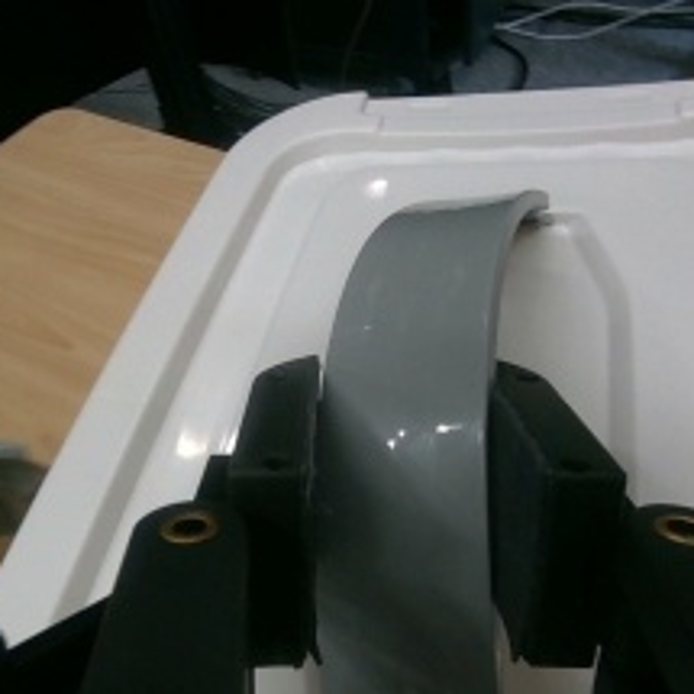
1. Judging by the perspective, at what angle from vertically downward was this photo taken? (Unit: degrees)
42
